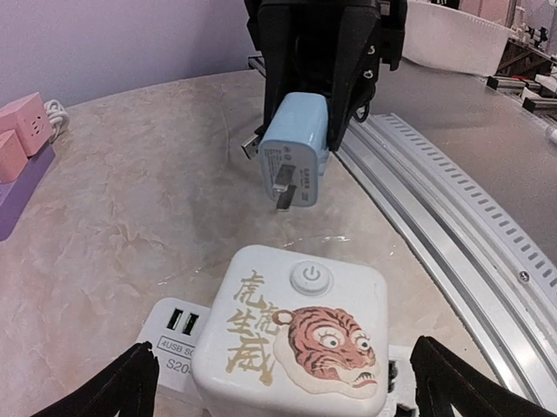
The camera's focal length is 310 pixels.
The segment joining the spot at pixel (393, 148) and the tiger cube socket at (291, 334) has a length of 29.5 cm.
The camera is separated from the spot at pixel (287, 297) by 9.2 cm.
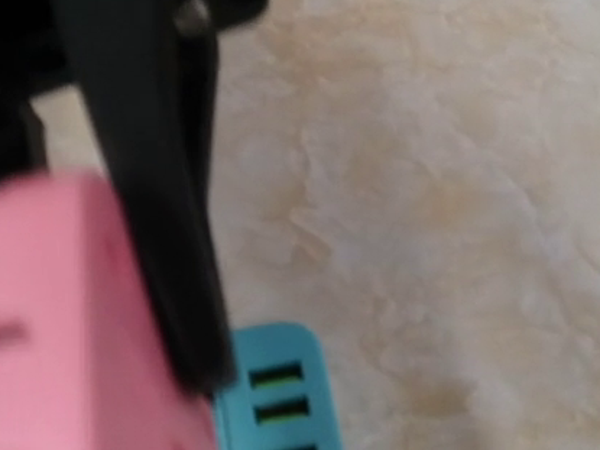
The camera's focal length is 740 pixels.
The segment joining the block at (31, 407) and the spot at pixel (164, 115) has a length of 4.2 cm.
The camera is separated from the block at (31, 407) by 4.7 cm.
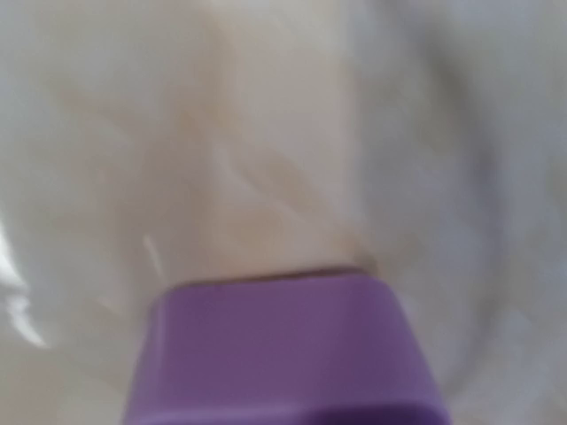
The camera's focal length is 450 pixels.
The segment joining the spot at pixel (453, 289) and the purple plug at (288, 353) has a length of 4.5 cm.
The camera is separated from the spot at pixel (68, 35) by 6.1 cm.
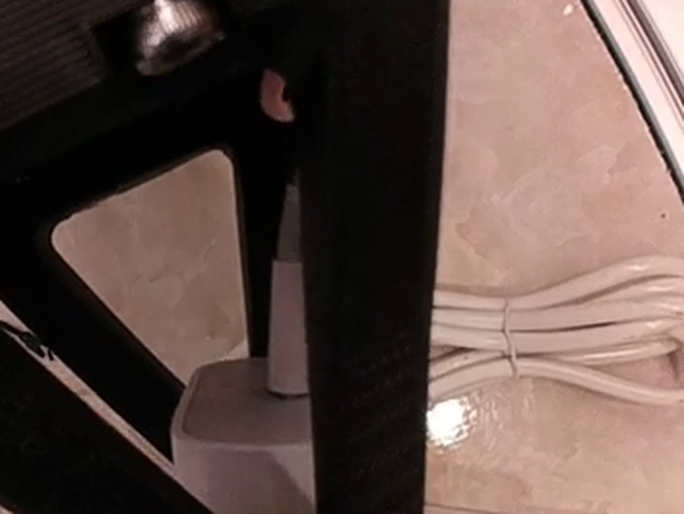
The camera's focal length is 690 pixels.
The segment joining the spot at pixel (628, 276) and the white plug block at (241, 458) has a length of 21.5 cm.
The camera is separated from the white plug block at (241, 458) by 6.7 cm.
